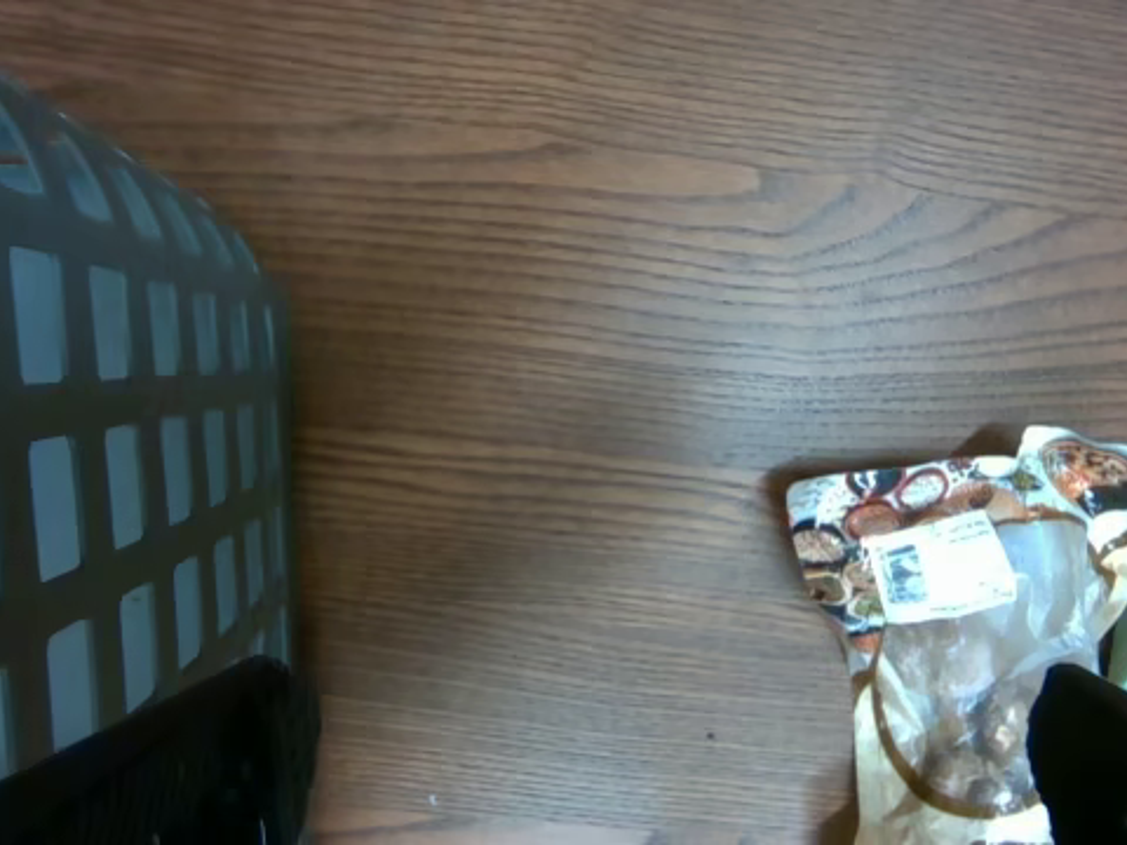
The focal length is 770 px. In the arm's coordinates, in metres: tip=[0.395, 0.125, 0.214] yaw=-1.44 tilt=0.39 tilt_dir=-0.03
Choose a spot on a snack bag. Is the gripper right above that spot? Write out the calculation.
Snack bag: pixel (966, 552)
Going straight down, the gripper lands at: (633, 469)
Gap right in the image ≈ 0.125 m
Gap up in the image ≈ -0.026 m
Image right, in the arm's axes = (cos(yaw), sin(yaw)) = (cos(-1.44), sin(-1.44)) = (0.130, -0.991)
Image up, in the arm's axes = (-sin(yaw), cos(yaw)) = (0.991, 0.130)
Move = gap right · image right + gap up · image up = 0.125 · (0.130, -0.991) + (-0.026) · (0.991, 0.130) = (-0.010, -0.127) m
Target = tip + move = (0.395, 0.125) + (-0.010, -0.127) = (0.385, -0.002) m
Length of the move = √((-0.010)² + (-0.127)²) = 0.127 m
Lined up (within 0.02 m)? 0.127 ≥ 0.02, so no
